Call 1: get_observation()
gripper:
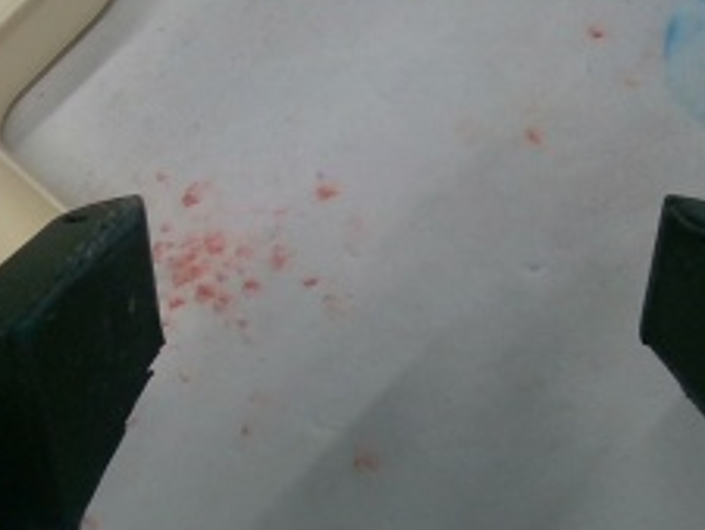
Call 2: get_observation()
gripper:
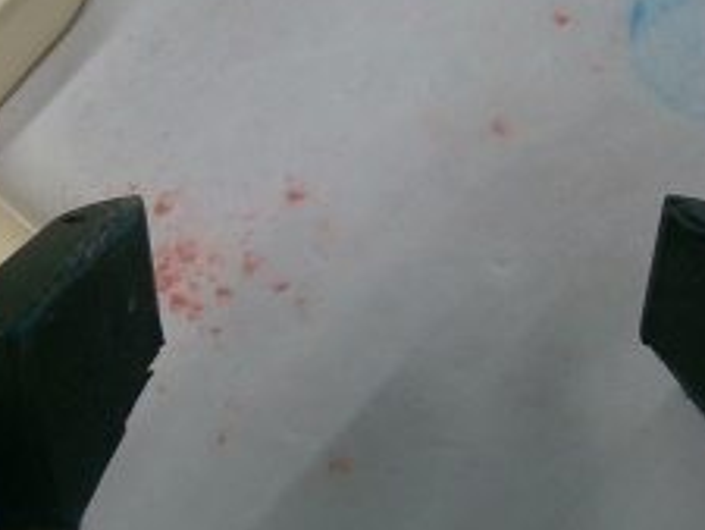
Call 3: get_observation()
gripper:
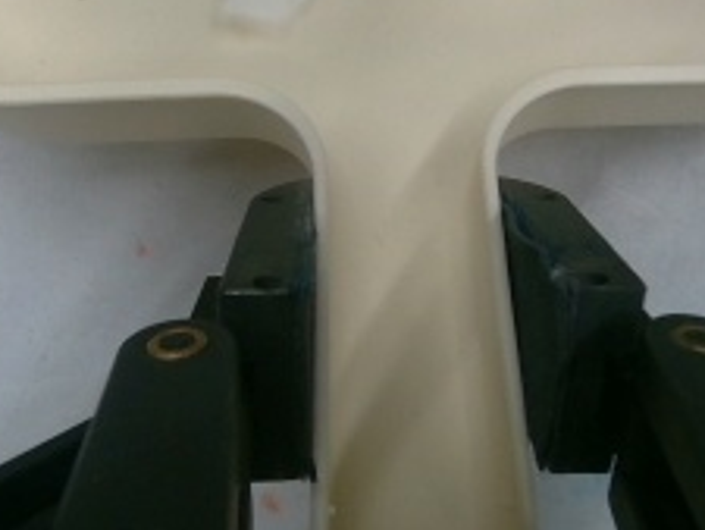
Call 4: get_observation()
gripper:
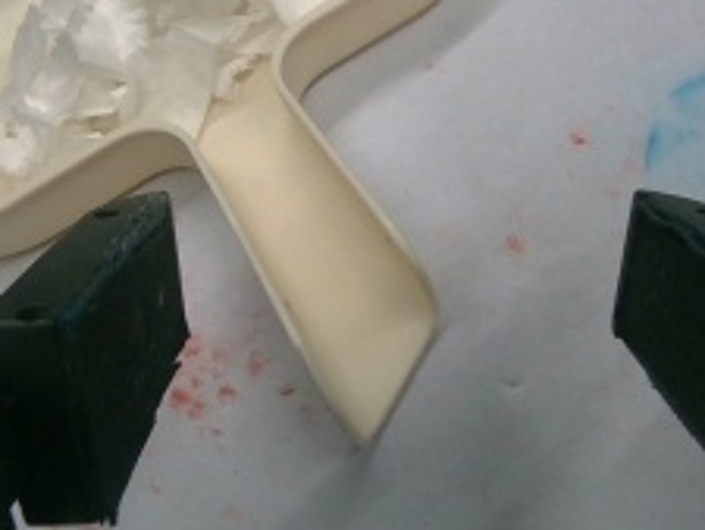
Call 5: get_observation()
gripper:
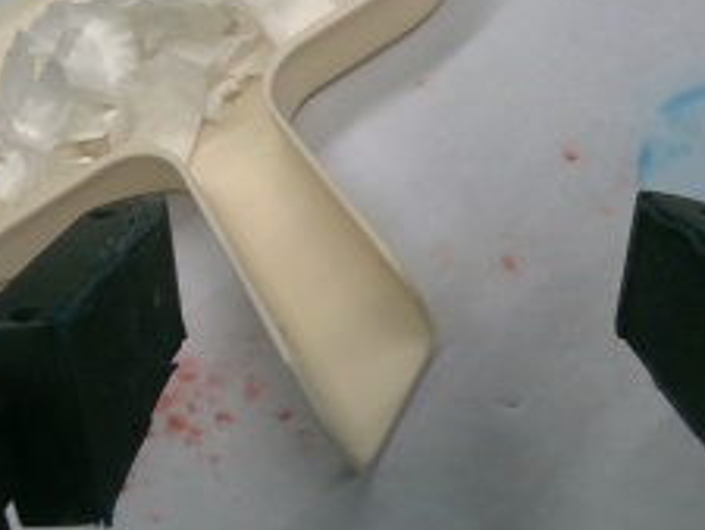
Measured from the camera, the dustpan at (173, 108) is 179 millimeters away.
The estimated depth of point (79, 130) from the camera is 178 millimeters.
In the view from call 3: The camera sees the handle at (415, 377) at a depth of 95 millimeters.
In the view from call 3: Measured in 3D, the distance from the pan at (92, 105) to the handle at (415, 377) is 57 millimeters.
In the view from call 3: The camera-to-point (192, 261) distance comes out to 132 millimeters.
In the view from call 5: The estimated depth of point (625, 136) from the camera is 149 millimeters.
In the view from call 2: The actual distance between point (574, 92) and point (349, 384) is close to 75 millimeters.
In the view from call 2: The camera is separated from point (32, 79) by 187 millimeters.
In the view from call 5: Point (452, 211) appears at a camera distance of 150 millimeters.
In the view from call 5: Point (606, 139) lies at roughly 150 millimeters from the camera.
